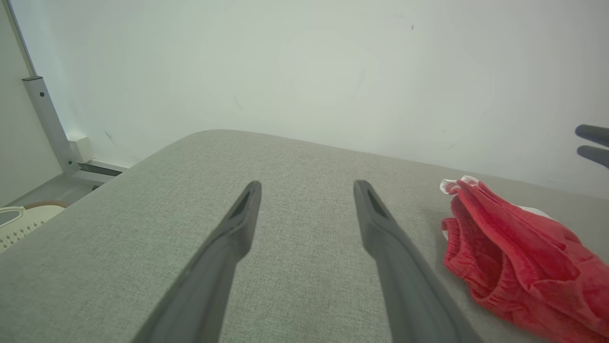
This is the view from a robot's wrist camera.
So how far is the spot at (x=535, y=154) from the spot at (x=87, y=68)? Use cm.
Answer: 129.2 centimeters
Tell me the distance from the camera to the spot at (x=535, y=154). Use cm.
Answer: 56.4 centimeters
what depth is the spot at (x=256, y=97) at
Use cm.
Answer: 61.5 centimeters
